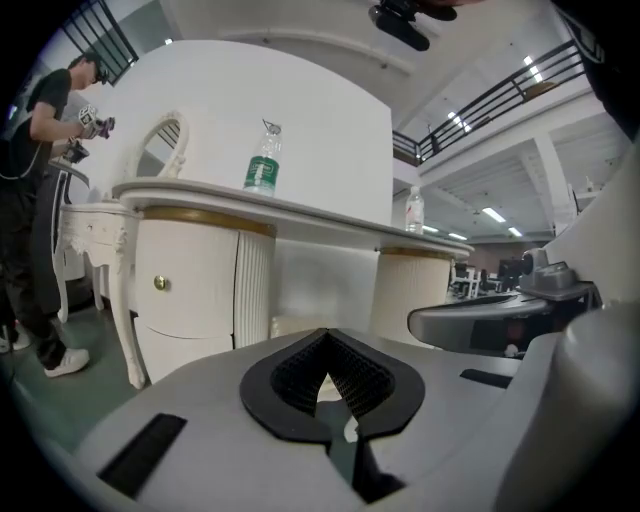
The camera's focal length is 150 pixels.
Point to the green-labelled bottle, then give the depth in millimeters.
column 263, row 158, 342 millimeters
Using depth, how far is the point at column 225, row 336 from the point at column 345, row 319?
741 millimeters
